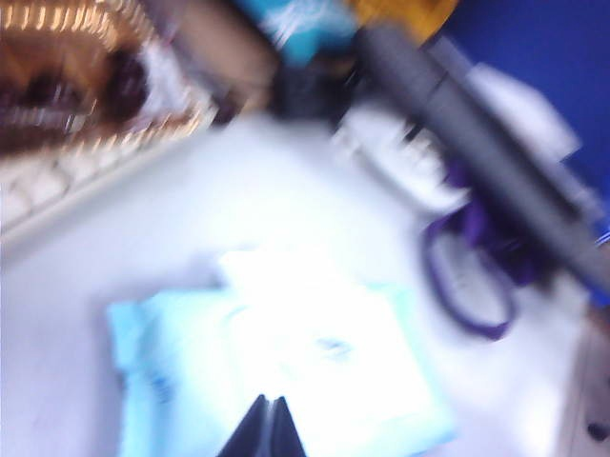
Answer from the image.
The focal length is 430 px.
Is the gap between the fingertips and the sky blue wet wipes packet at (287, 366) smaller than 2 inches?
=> No.
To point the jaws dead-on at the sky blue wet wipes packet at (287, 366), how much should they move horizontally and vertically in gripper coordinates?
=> Left by 0.2 inches; down by 4.0 inches.
